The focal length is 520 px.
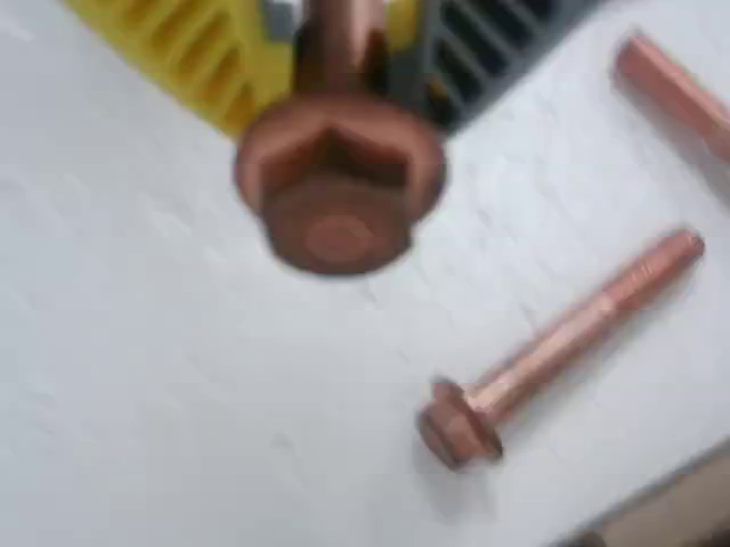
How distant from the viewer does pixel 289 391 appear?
0.777ft

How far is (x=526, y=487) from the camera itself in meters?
0.223

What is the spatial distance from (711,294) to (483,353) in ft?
0.295

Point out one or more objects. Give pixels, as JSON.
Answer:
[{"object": "copper bolt", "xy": [339, 184]}, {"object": "loose bolt", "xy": [559, 343]}]

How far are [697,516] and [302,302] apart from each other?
186mm

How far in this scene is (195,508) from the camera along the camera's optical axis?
0.254 meters

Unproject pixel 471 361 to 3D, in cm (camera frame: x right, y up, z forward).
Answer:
(5.0, -4.0, 22.0)

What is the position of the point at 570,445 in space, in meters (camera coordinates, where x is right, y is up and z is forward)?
(0.091, -0.075, 0.218)

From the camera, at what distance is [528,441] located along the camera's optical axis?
0.221 meters

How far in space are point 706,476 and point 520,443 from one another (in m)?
0.074

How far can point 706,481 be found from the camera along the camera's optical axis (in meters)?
0.210

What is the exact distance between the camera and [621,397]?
213 mm

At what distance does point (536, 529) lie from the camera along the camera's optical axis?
0.226 m

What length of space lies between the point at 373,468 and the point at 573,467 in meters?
0.085

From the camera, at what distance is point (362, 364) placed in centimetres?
22.9

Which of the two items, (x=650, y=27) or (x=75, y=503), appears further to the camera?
(x=75, y=503)
